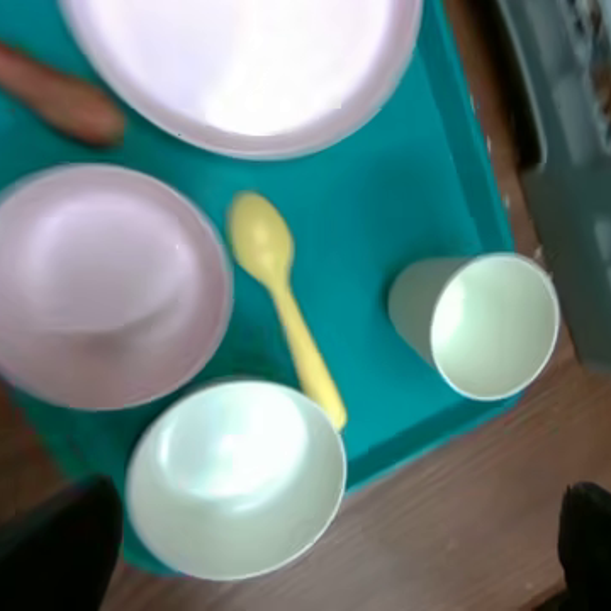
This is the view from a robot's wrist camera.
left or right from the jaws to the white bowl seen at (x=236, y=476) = left
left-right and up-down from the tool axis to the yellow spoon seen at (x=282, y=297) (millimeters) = 36 to the left; 69 down
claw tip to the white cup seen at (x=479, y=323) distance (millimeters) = 234
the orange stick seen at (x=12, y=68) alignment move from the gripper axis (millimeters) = 154 to the left; 60 up
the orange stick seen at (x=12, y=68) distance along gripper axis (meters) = 0.207
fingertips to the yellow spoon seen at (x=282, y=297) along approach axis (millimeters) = 230
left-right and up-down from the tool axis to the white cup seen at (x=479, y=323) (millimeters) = 78 to the right; 74 down
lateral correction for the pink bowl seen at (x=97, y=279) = left
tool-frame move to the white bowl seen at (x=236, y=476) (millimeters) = 63 to the left; 165 down; 182 forward
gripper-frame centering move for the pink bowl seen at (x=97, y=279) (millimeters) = 133 to the left; 46 down
